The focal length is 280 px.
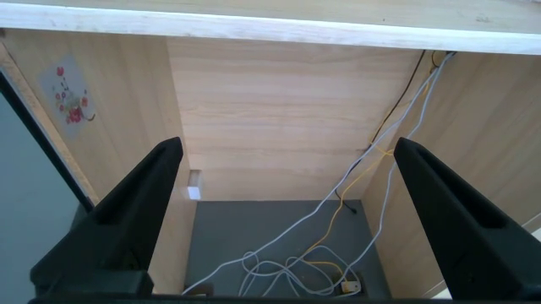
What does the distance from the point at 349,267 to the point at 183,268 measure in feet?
1.969

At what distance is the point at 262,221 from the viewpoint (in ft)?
3.818

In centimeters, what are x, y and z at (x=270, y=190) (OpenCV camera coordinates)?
(-0.7, 13.0, 118.2)

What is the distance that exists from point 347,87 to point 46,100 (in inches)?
29.50

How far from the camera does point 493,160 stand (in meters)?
0.639

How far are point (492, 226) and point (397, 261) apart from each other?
1.032m

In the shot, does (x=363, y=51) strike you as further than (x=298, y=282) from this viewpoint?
No

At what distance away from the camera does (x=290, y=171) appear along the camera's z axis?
1105 millimetres

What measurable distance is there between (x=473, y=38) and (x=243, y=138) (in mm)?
792

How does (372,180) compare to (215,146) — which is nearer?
(215,146)

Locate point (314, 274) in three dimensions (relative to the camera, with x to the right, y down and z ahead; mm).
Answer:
(157, 424, 1049)

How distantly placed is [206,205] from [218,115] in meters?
0.457

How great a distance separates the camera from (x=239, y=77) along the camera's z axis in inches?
31.50

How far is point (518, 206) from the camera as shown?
0.585 m

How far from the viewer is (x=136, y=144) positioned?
0.502 meters

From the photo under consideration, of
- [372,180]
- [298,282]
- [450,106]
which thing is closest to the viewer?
[450,106]

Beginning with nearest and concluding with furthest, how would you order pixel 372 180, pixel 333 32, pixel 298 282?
pixel 333 32 → pixel 298 282 → pixel 372 180

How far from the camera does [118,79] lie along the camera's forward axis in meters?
0.433

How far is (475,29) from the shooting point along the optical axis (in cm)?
21.0

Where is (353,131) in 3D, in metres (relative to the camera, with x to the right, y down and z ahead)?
(0.281, -0.096, 0.981)

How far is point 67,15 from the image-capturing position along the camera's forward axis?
0.625ft

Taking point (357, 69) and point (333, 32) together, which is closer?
point (333, 32)

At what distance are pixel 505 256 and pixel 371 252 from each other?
3.747 ft
